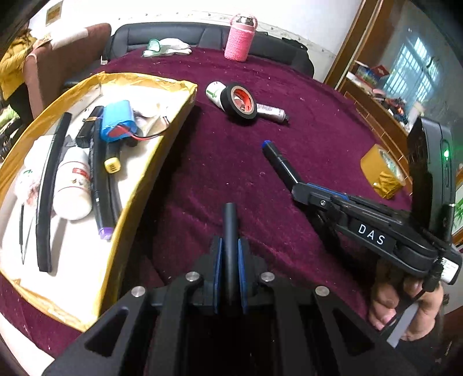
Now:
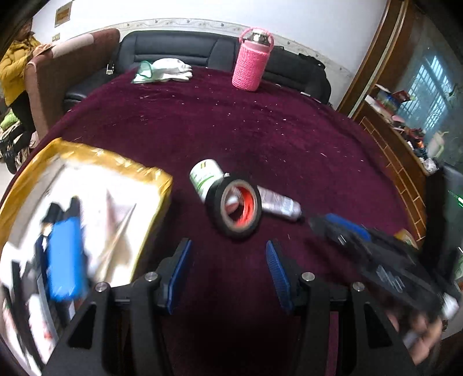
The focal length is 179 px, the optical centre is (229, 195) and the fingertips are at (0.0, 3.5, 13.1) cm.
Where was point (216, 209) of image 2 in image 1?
[228, 97]
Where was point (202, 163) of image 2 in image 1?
[215, 83]
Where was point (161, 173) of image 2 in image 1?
[189, 82]
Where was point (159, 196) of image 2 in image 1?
[189, 92]
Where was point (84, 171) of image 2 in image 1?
[125, 90]
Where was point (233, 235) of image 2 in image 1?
[240, 114]
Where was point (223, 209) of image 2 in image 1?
[233, 99]
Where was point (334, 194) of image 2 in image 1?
[313, 119]
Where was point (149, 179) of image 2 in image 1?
[180, 87]
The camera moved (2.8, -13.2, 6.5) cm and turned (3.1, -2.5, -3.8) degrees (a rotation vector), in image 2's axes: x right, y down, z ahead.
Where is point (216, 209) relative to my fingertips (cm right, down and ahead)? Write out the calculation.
Same point in image 1: (228, 97)
Lens distortion: too large to triangulate
Depth ≈ 15.5 cm
Right of the camera = (x − centre x) × depth / focal length = (216 − 229) × 15.5 / 179 = -1.1 cm
Down from the camera = (y − centre y) × depth / focal length = (209 − 195) × 15.5 / 179 = 1.2 cm
Offset = (right, down, depth) − fingertips = (-1.1, 1.2, 15.5) − (0.0, 3.5, 13.1) = (-1.1, -2.3, 2.4) cm
Would the fingertips close on that exact spot? no
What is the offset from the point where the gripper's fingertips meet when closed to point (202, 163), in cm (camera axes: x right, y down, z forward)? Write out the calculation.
Same point in image 1: (215, 83)
Lens distortion: too large to triangulate
Depth ≈ 18.9 cm
Right of the camera = (x − centre x) × depth / focal length = (202 − 229) × 18.9 / 179 = -2.9 cm
Down from the camera = (y − centre y) × depth / focal length = (163 − 195) × 18.9 / 179 = -3.4 cm
Offset = (right, down, depth) − fingertips = (-2.9, -3.4, 18.9) − (0.0, 3.5, 13.1) = (-2.9, -6.9, 5.8) cm
Would the fingertips close on that exact spot? no
